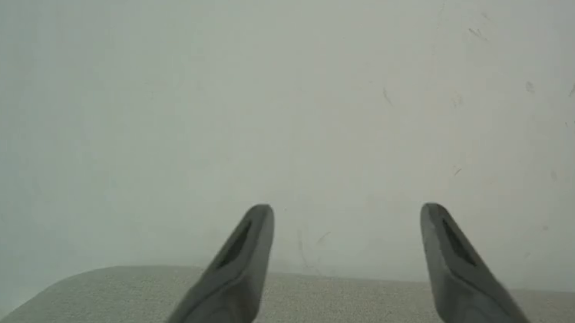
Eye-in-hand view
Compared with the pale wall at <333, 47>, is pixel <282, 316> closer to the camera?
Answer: yep
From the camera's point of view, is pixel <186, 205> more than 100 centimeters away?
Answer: nope
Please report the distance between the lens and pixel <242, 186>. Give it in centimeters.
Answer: ~61 centimeters
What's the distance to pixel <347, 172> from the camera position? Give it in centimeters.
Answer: ~57 centimeters
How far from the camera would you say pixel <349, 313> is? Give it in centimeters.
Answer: ~40 centimeters
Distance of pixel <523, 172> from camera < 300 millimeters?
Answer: nope
